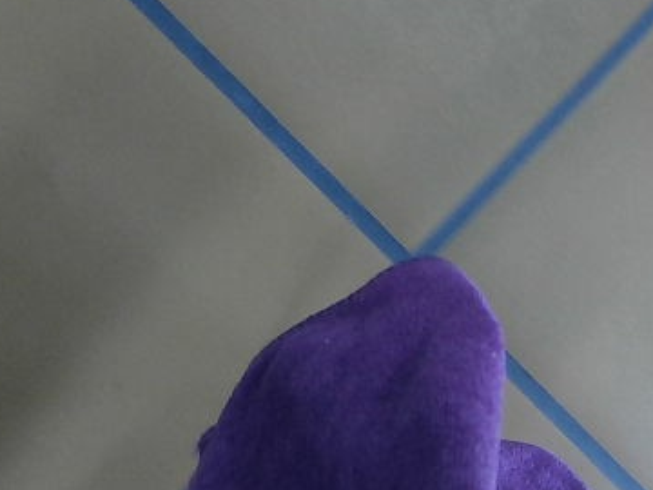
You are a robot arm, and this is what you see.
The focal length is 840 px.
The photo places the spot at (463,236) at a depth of 17.0in.
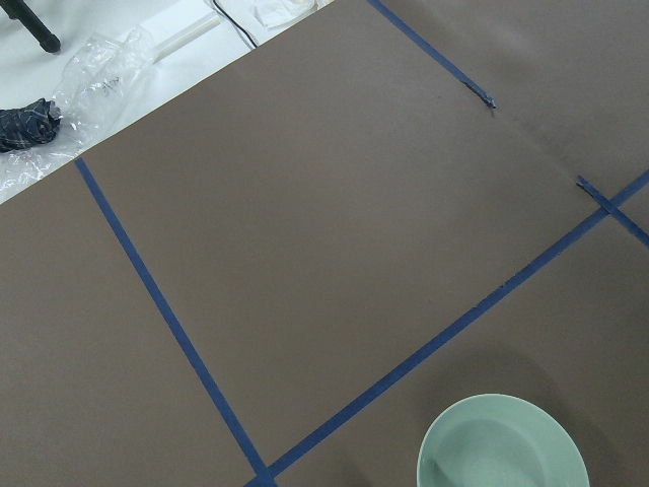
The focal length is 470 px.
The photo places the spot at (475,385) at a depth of 15.8in.
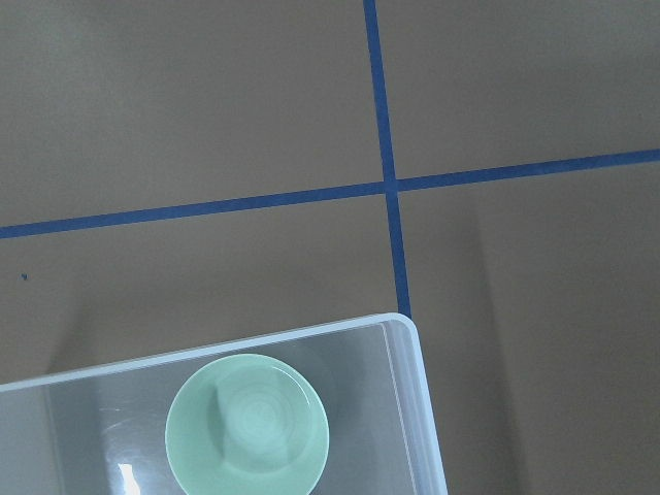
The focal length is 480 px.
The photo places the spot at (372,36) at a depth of 15.8in.
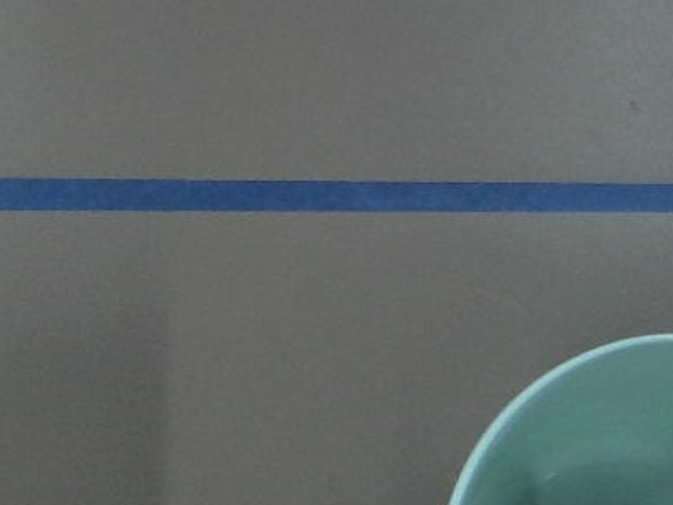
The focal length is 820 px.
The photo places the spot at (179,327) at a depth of 8.4in.
